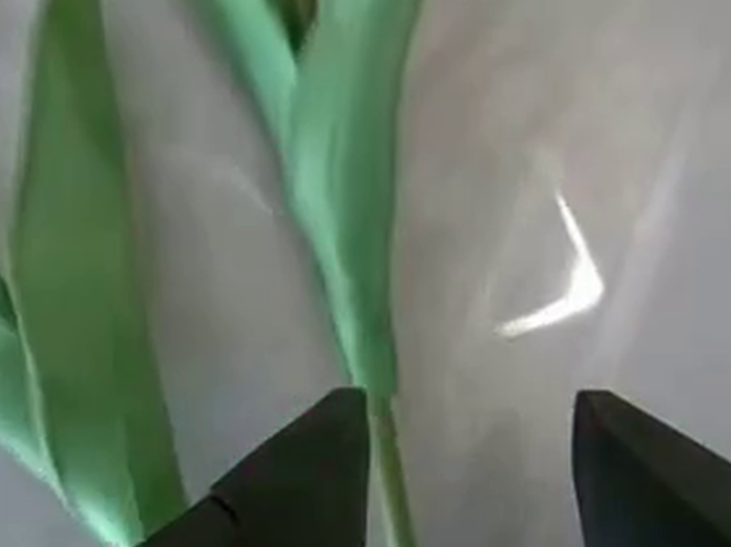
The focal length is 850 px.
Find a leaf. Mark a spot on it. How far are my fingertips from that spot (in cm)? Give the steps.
Where the fingertips would meet: pixel (482, 435), depth: about 11.0 cm
Leaf: pixel (98, 396), depth: about 11.2 cm
Forward = object depth - fingertip depth = 11.2 - 11.0 = 0.2 cm
Right of the fingertips: about -5.0 cm
Down from the fingertips: about -0.5 cm
Straight-line distance = sqrt(forward^2 + right^2 + down^2) = sqrt(0.2^2 + (-5.0)^2 + (-0.5)^2) = 5.0 cm
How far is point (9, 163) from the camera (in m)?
0.131
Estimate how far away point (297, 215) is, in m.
0.125
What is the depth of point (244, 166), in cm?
13.3
